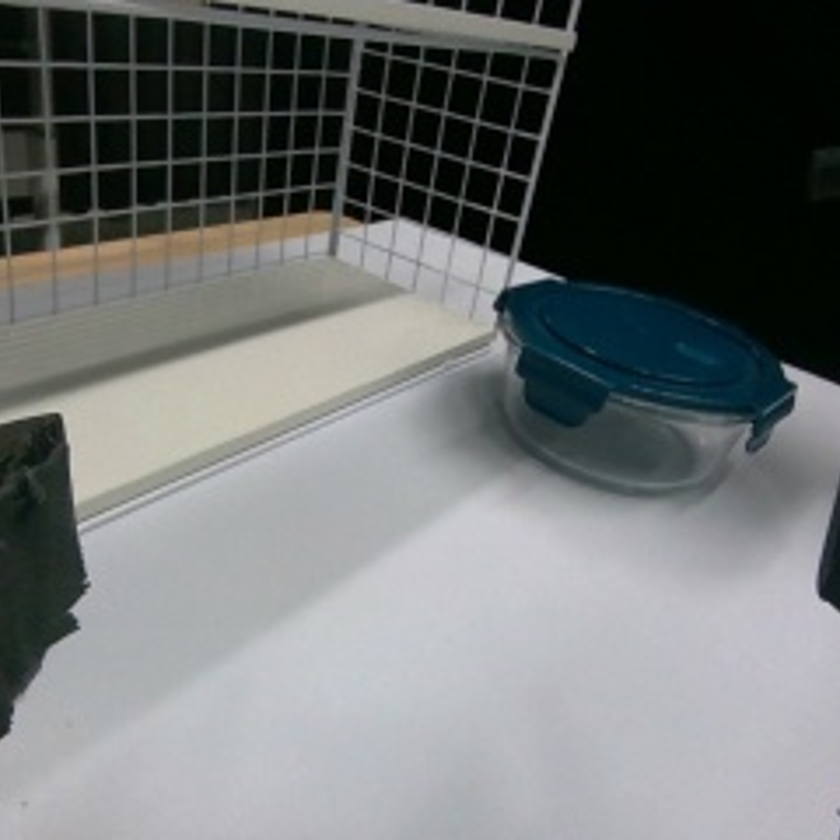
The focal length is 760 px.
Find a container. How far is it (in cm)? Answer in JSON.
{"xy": [635, 351], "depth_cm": 38.0}
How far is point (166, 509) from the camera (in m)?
0.320
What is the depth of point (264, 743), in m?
0.232
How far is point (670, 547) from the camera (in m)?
0.357
